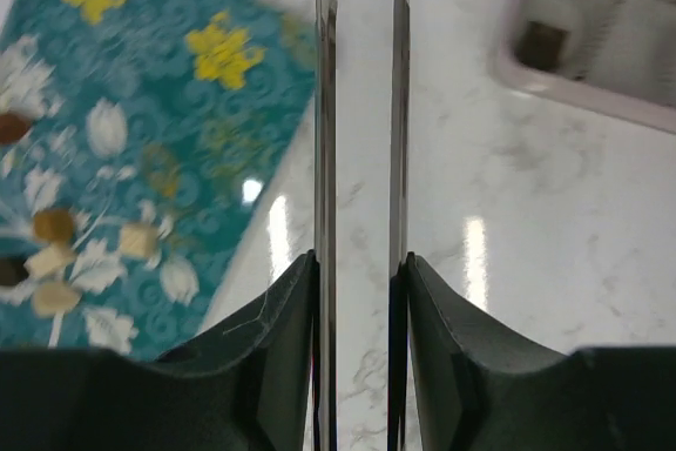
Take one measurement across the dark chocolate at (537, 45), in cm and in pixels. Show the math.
Actual size ≈ 2.9 cm
Endpoints: (520, 40), (560, 52)
Size in pixels = √((560 - 520)² + (52 - 40)²) = 42 px
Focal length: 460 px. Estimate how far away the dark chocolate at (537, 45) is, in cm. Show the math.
Distance = focal length · actual size / size in pixels = 460 · 2.9 / 42 = 31.8 cm
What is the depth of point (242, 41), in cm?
36.4
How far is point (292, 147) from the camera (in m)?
0.371
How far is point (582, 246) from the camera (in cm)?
34.7
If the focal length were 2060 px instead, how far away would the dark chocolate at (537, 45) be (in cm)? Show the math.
Distance = focal length · actual size / size in pixels = 2060 · 2.9 / 42 = 142.2 cm
